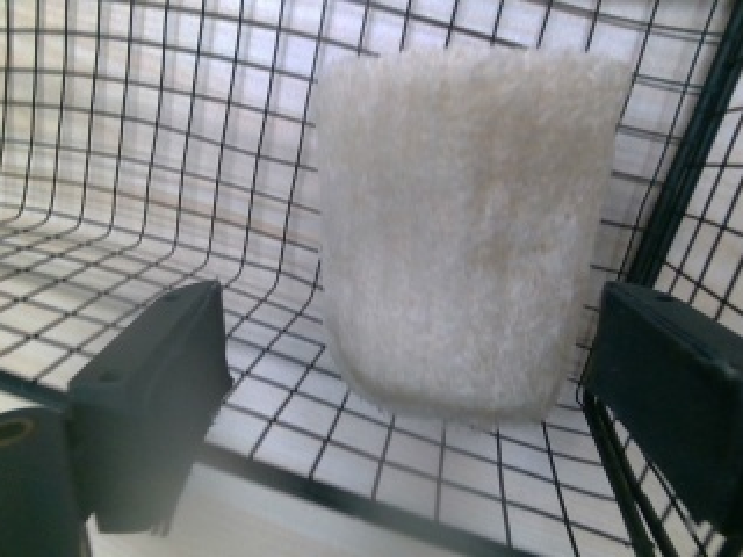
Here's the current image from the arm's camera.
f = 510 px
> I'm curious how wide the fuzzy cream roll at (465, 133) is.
0.056 metres.
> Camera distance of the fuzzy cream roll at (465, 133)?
0.088 metres.
